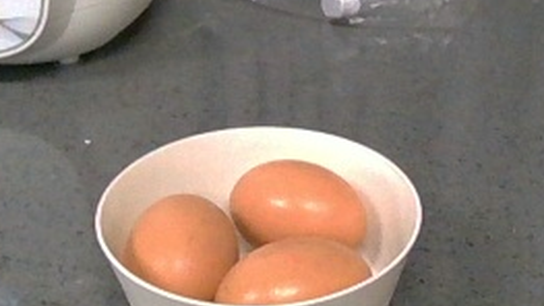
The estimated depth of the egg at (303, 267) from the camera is 278mm.
